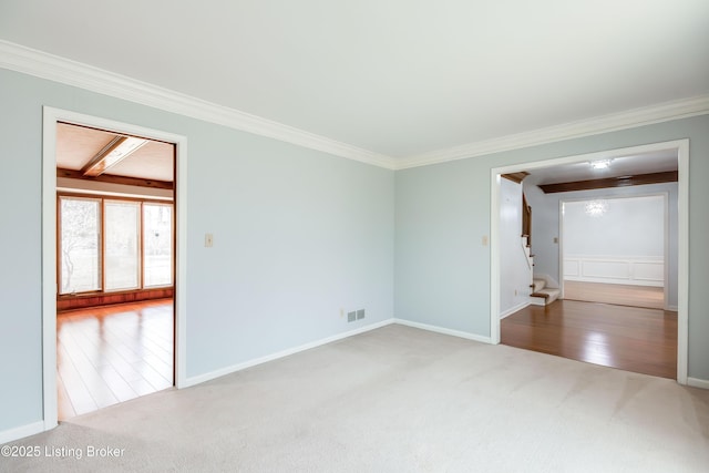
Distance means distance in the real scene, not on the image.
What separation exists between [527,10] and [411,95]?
1.17 meters

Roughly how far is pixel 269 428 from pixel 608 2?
3.19 meters

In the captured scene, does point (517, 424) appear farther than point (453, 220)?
No

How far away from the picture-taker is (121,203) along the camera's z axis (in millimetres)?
7133

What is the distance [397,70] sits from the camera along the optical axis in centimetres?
247

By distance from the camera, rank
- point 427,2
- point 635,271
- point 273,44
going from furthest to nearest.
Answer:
point 635,271 > point 273,44 > point 427,2

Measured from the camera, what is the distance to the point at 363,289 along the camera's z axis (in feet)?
15.8

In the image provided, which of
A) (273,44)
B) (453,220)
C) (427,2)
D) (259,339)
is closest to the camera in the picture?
(427,2)

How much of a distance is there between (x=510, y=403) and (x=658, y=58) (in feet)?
8.70

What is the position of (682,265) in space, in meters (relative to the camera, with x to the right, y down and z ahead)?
(2.94, 0.26, 3.08)

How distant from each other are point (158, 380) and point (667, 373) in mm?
4844

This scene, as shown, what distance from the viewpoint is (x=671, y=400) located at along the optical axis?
109 inches

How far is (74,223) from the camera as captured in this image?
6.56m

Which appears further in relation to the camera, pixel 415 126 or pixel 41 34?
pixel 415 126

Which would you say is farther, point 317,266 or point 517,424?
point 317,266

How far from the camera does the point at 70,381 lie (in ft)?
10.3

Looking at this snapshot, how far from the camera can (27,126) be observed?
228cm

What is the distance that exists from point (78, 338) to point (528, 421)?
534 centimetres

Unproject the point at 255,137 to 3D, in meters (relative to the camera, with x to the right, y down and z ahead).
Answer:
(-1.02, -1.01, 3.53)

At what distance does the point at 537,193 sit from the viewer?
25.3ft

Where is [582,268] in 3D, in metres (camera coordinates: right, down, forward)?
(6.83, 0.96, 10.34)

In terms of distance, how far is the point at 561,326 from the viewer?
514cm

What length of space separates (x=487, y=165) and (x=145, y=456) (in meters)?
4.27
